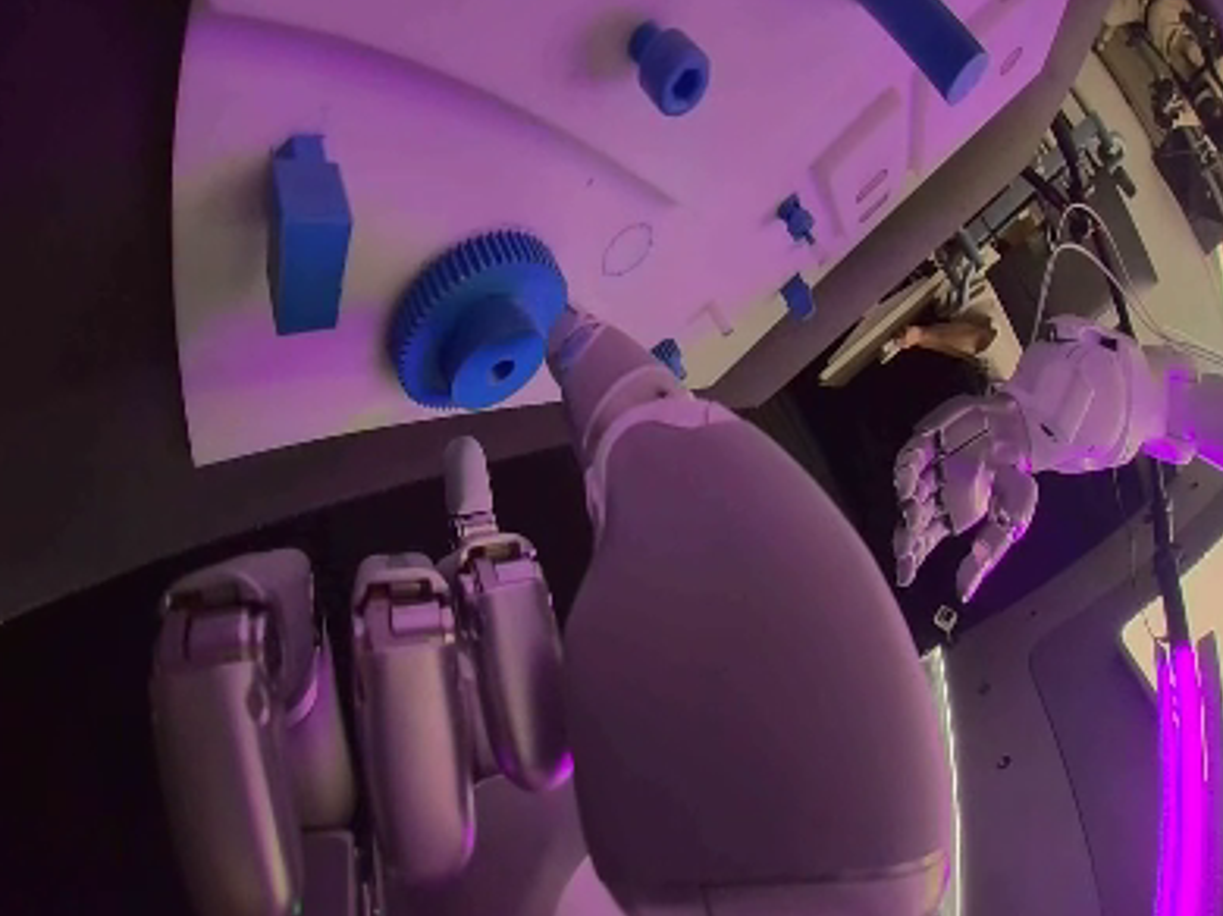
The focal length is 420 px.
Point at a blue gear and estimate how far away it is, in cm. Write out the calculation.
Location: (471, 327)
Opposite edges: (408, 392), (548, 253)
Size in the image = √((548 - 408)² + (392 - 253)²) = 197 px
Actual size ≈ 5.5 cm
Distance = focal length × actual size / size in the image = 420 × 5.5 / 197 = 11.7 cm
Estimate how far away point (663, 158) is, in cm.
10.3
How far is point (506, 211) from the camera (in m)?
0.106
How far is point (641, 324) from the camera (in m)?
0.210
